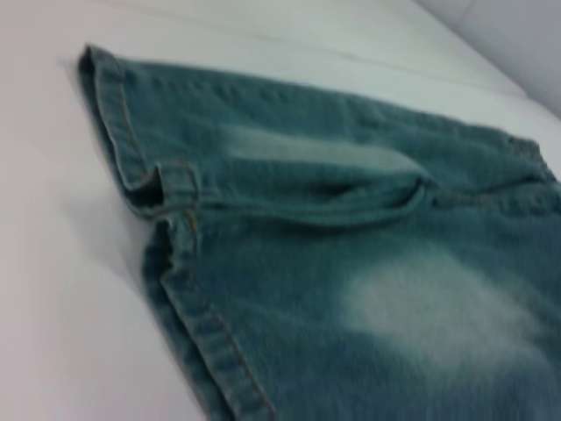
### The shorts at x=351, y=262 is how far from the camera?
0.323 meters

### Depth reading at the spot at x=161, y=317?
0.236 meters

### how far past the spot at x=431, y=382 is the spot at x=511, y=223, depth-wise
0.180 meters

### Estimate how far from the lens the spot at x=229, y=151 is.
0.359 meters

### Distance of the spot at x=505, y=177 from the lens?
0.498 meters

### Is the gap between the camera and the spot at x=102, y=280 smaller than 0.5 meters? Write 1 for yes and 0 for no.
1

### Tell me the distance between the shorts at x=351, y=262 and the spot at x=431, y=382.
0.082 meters

